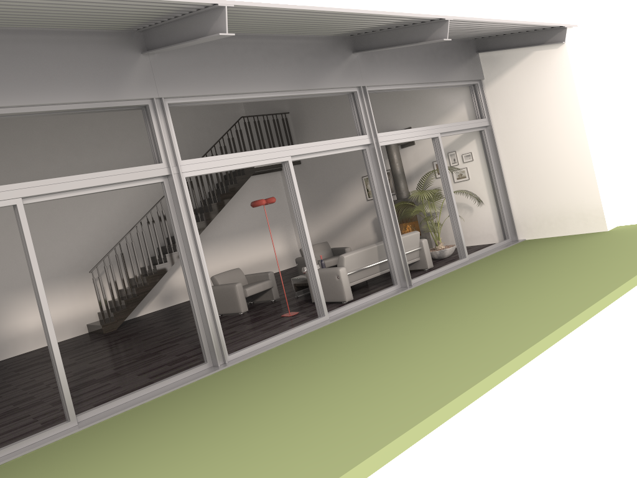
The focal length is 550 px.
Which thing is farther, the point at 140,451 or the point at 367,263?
the point at 367,263

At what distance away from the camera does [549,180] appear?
965cm

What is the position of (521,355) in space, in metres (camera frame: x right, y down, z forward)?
(1.61, 1.09, 4.36)

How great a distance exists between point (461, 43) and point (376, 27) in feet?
10.8

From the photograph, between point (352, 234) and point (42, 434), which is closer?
point (42, 434)

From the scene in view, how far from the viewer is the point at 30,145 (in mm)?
12419

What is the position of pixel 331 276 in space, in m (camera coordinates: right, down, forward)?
(0.19, 0.87, 8.24)

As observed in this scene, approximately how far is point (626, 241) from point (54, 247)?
1057cm

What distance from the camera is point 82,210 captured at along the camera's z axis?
12.0m

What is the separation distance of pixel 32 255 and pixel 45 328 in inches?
27.5

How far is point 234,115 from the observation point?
15.9 metres

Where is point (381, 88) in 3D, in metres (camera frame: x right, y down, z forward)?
(0.97, -1.98, 8.48)

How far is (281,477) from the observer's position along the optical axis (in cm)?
325

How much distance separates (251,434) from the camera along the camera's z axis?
4.03m

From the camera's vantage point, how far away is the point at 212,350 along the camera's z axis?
20.2ft

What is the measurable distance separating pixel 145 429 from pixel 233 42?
451 centimetres

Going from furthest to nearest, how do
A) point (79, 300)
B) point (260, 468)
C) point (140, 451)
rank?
point (79, 300), point (140, 451), point (260, 468)

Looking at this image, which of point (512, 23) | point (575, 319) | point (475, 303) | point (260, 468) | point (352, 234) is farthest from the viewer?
point (352, 234)

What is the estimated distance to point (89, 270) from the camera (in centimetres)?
1191

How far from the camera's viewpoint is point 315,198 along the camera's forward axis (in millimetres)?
14522

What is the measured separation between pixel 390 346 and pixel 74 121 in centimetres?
1069

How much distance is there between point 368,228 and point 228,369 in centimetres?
770

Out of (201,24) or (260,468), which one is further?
(201,24)
